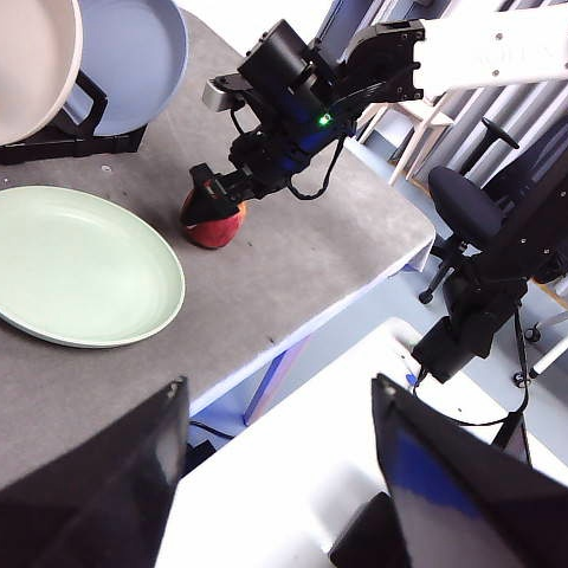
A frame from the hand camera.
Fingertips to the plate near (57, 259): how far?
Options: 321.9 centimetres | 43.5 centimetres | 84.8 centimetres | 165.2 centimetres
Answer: 43.5 centimetres
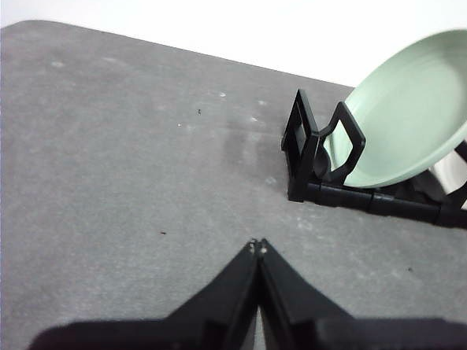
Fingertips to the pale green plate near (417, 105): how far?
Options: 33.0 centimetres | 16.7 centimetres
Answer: 33.0 centimetres
